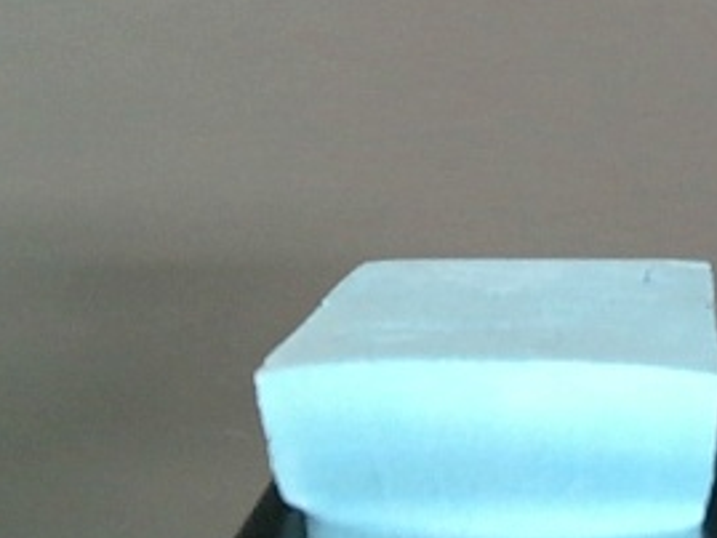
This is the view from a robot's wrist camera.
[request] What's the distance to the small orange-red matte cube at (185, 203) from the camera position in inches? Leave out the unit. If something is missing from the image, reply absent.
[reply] absent
[request] what is distance of the spot at (30, 352) to the camera
(Unit: inches) Leave out the unit.
[reply] 18.7
[request] Give a pixel on the blue block, and its distance along the optical axis in inches. If something is missing from the image, reply absent.
[reply] (494, 395), 5.2 in
